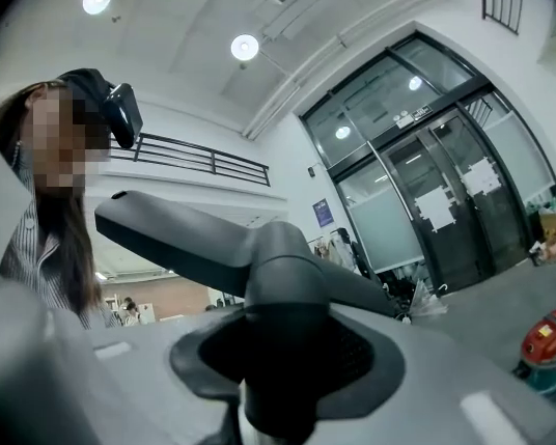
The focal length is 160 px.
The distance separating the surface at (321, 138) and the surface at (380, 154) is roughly 145 cm.
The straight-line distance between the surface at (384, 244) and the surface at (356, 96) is 307 cm.
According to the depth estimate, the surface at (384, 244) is 223 cm from the camera.
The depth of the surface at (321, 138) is 324 cm.
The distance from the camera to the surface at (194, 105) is 285 cm.
